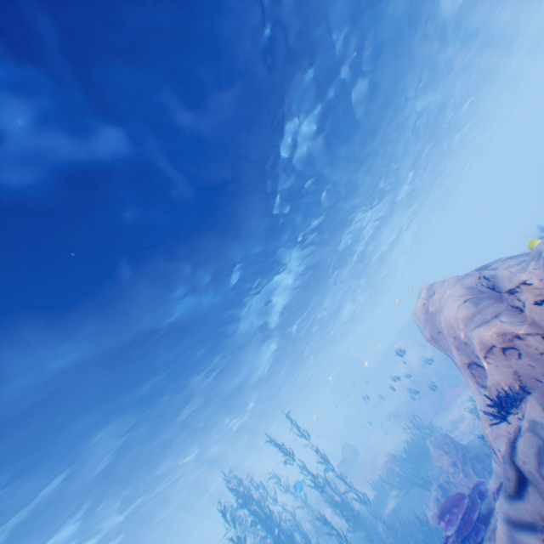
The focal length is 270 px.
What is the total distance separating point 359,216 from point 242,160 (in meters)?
13.9

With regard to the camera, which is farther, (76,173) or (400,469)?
(400,469)

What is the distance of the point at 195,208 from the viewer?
31.0 feet

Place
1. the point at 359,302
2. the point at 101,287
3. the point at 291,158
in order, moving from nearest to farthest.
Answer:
the point at 101,287, the point at 291,158, the point at 359,302

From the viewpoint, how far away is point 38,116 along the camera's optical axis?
545 centimetres

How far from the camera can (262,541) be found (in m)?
16.9

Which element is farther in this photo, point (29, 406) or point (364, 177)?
point (364, 177)

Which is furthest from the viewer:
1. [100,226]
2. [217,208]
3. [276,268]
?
[276,268]

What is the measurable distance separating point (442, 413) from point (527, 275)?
1823 centimetres

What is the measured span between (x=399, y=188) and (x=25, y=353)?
90.1 feet

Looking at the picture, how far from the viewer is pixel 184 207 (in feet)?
29.9

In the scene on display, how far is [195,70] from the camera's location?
712cm

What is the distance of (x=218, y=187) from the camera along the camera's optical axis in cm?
966

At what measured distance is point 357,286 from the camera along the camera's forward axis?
109ft

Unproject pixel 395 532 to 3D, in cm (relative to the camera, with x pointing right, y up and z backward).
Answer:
(598, -1260, -1316)

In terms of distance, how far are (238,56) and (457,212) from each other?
8238 cm

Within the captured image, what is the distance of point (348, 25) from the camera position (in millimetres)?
10164

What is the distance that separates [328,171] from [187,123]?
8.76 metres

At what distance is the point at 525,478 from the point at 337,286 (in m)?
23.9

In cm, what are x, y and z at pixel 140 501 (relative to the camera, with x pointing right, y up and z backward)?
(-937, -1640, -1941)

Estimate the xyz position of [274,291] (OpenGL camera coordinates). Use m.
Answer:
(0.19, -1.28, -17.42)

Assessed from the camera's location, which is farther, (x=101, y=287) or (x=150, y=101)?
(x=101, y=287)

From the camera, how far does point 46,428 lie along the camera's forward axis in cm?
974
